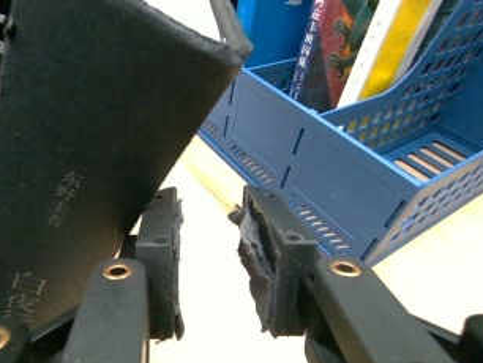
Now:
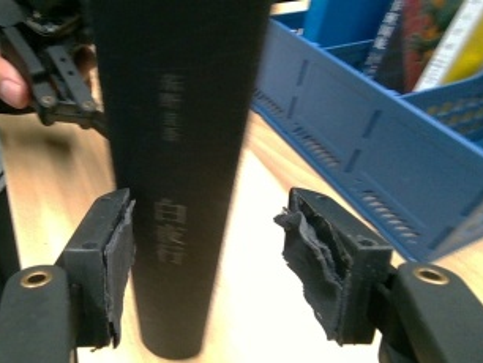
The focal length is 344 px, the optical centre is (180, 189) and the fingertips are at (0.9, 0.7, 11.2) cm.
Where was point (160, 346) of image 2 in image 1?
out of view
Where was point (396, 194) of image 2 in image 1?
[326, 209]
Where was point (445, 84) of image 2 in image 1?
[362, 100]
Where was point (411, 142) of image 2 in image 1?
[333, 159]
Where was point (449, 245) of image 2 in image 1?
[376, 254]
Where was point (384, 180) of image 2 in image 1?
[314, 196]
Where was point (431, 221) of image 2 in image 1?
[358, 234]
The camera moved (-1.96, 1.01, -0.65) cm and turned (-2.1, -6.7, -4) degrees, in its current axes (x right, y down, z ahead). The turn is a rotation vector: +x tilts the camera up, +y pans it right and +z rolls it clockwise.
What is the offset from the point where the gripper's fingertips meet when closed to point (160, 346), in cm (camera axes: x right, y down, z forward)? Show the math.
Match in image 1: out of view, so can't triangulate
Depth by eye ≈ 18.7 cm
Right of the camera = (x - centre x) * depth / focal length = (160 - 180) * 18.7 / 344 = -1.1 cm
Down from the camera = (y - centre y) * depth / focal length = (346 - 189) * 18.7 / 344 = 8.5 cm
Offset = (right, down, depth) - fingertips = (-1.1, 8.5, 18.7) - (0.9, 0.7, 11.2) = (-2.0, 7.8, 7.5) cm
Between the fingers? no
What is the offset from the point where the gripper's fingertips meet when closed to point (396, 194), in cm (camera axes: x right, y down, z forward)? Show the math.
Match in image 1: (326, 209)
Lens distortion: small
Corrected for the turn = (326, 209) rotated by (2.1, 6.7, 4) degrees = (374, 209)
Disparity in x = 374 - 396 = -22 px
Pixels from centre = 374 - 180 = 194 px
Depth = (focal length * move right - pixels from centre * move ahead) / disparity = (344 * (-1.96) - 194 * (-0.65)) / (-22) = (-674.24 - (-126.1)) / (-22) = -548.14 / (-22) = 24.9 cm
Right of the camera ≈ 15.8 cm
Down from the camera ≈ 0.4 cm
Offset = (right, down, depth) - fingertips = (15.8, 0.4, 24.9) - (0.9, 0.7, 11.2) = (14.9, -0.3, 13.7) cm
Between the fingers? no
